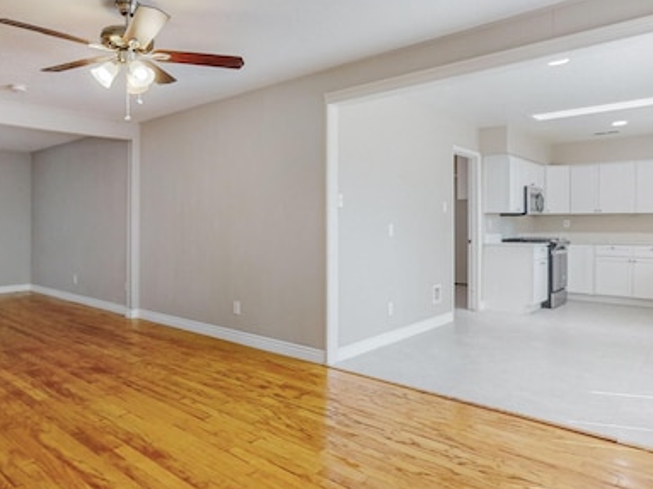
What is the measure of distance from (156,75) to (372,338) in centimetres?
302

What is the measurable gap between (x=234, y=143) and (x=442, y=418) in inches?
122

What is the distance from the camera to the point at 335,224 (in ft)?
13.7

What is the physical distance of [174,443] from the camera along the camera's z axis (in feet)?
8.52

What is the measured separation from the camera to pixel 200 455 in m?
2.48

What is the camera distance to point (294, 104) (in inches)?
169

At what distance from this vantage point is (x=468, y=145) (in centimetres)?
666

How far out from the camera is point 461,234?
975cm

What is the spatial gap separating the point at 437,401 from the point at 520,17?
8.14ft

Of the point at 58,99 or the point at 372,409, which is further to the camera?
the point at 58,99

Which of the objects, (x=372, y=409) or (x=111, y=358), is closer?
(x=372, y=409)

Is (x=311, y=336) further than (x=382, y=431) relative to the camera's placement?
Yes

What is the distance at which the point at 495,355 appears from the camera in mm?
4635

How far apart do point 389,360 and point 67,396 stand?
2.59m

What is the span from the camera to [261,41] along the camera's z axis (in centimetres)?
332

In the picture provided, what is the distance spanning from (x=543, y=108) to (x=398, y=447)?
4525 mm

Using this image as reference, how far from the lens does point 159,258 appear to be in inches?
222

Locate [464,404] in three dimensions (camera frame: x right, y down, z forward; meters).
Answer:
(0.87, 1.04, 3.39)

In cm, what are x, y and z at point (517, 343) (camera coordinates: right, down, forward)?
(181, 95, 510)

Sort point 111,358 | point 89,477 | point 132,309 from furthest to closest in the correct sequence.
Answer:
point 132,309 → point 111,358 → point 89,477

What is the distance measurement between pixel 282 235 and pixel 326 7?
6.97 feet

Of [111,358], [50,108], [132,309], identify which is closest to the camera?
[111,358]

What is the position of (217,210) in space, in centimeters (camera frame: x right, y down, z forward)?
(-116, -36, 497)
